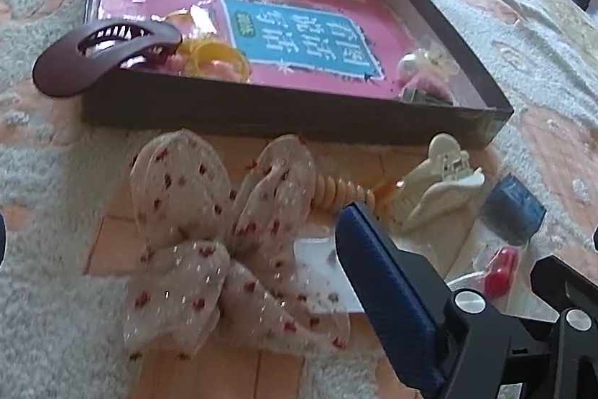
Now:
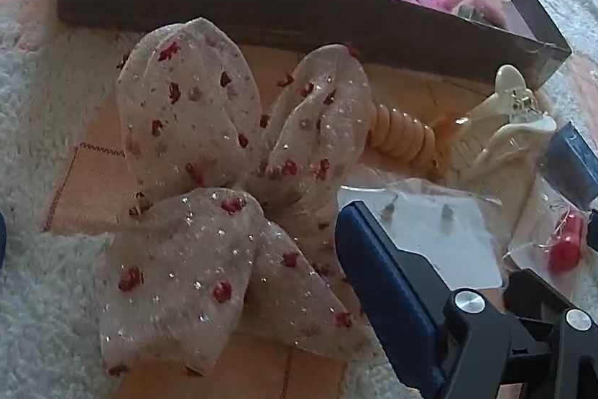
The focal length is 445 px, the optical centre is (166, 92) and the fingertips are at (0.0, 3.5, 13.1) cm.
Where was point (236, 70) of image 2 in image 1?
[211, 162]
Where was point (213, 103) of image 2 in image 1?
[194, 186]
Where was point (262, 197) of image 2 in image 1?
[234, 247]
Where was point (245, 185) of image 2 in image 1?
[222, 239]
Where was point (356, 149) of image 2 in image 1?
[301, 213]
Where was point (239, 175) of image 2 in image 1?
[216, 232]
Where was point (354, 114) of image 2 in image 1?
[301, 187]
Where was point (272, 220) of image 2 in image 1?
[240, 261]
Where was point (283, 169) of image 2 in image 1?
[247, 228]
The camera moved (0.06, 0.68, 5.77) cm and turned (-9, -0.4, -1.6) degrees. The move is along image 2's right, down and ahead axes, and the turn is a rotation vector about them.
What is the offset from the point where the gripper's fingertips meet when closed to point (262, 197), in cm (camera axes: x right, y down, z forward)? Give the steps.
Match in image 1: (234, 247)
Lens distortion: small
With the camera's turn undone = (234, 247) rotated by (9, 0.4, 1.6) degrees = (231, 174)
Shift in x = 231 − 262 = -31 px
Pixels from centre = 231 − 166 = 65 px
Depth = (focal length × move right − pixels from centre × move ahead) / shift = (445 × 0.06 − 65 × 5.77) / (-31) = (26.7 − 375.05) / (-31) = -348.35 / (-31) = 11.2 cm
Right of the camera = (x − centre x) × depth / focal length = (262 − 166) × 11.2 / 445 = 2.4 cm
Down from the camera = (y − centre y) × depth / focal length = (197 − 92) × 11.2 / 445 = 2.6 cm
Offset = (right, down, depth) − fingertips = (2.4, 2.6, 11.2) − (0.0, 3.5, 13.1) = (2.4, -0.9, -1.9) cm
Between the fingers? maybe
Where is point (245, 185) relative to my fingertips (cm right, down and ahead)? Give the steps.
Match in image 1: (222, 239)
Lens distortion: small
With the camera's turn undone = (222, 239) rotated by (9, 0.4, 1.6) degrees = (220, 166)
Shift in x = 220 − 245 = -25 px
Pixels from centre = 220 − 166 = 54 px
Depth = (focal length × move right − pixels from centre × move ahead) / shift = (445 × 0.06 − 54 × 5.77) / (-25) = (26.7 − 311.58) / (-25) = -284.88 / (-25) = 11.4 cm
Right of the camera = (x − centre x) × depth / focal length = (245 − 166) × 11.4 / 445 = 2.0 cm
Down from the camera = (y − centre y) × depth / focal length = (185 − 92) × 11.4 / 445 = 2.4 cm
Offset = (right, down, depth) − fingertips = (2.0, 2.4, 11.4) − (0.0, 3.5, 13.1) = (2.0, -1.1, -1.7) cm
Between the fingers? maybe
